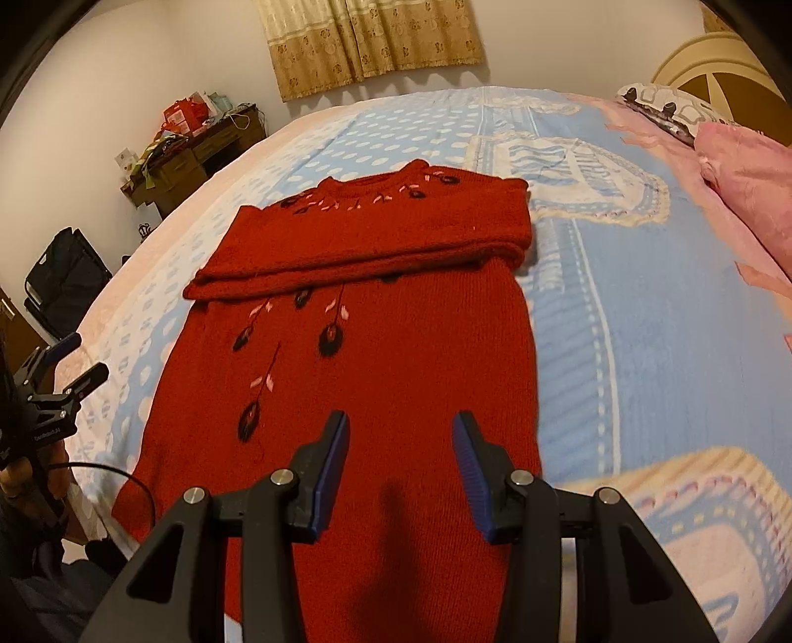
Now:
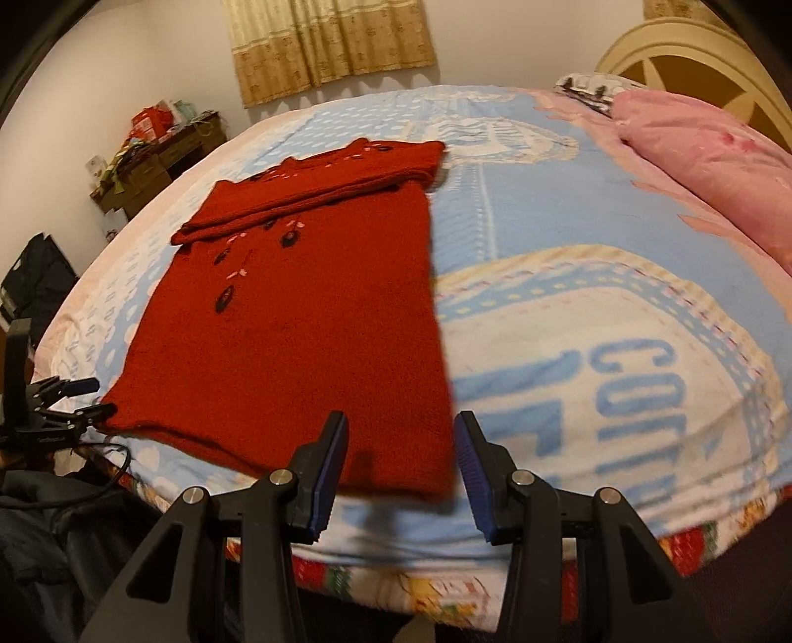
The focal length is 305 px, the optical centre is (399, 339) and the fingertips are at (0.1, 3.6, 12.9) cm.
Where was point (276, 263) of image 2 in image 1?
[313, 384]
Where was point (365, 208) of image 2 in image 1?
[436, 297]
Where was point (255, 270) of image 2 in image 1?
[285, 387]
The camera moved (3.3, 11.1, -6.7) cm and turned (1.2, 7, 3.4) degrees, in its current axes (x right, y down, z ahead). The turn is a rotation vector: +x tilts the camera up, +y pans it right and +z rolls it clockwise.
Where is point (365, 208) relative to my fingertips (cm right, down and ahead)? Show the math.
Match in image 1: (436, 297)
Lens distortion: too large to triangulate
Estimated depth ~ 29.0 cm
Right of the camera ~ -3.4 cm
Down from the camera ~ -13.4 cm
Offset = (right, down, depth) - fingertips = (-3.4, -13.4, 29.0) - (0.1, 3.6, 12.9) = (-3.5, -17.0, 16.1) cm
Is that point where the fingertips would close? no
